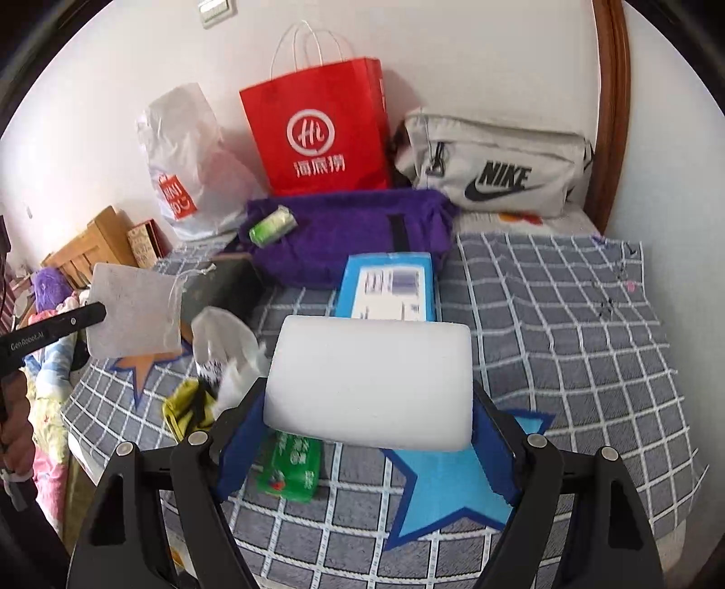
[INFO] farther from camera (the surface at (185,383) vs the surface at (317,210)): The surface at (317,210)
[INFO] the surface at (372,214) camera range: 0.468 meters
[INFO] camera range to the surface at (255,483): 0.195 meters
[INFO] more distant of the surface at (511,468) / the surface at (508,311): The surface at (508,311)
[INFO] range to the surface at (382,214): 0.465 meters
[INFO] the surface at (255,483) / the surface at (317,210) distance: 0.444 meters
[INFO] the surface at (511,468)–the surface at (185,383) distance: 0.301 meters
